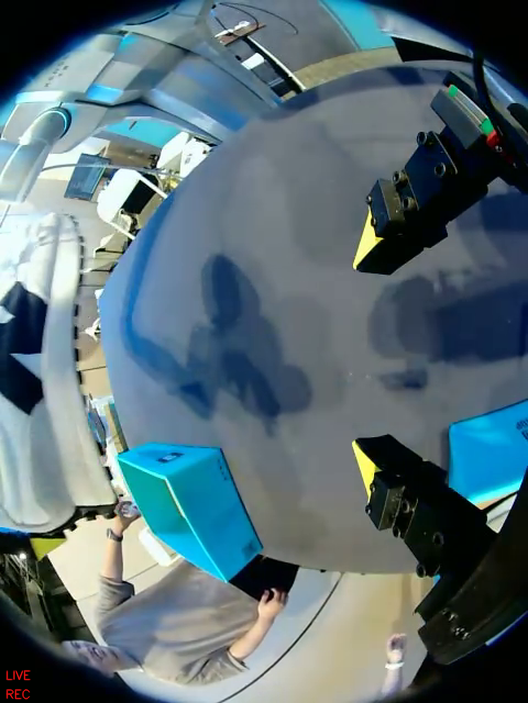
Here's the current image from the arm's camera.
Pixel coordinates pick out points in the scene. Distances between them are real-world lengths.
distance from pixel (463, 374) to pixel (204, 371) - 42.9 cm
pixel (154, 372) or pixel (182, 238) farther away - Pixel (154, 372)
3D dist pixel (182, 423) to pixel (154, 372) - 15.7 cm
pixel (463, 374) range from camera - 20.1 cm
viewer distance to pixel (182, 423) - 51.5 cm
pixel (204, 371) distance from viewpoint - 44.2 cm
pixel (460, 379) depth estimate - 20.4 cm
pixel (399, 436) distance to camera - 25.3 cm
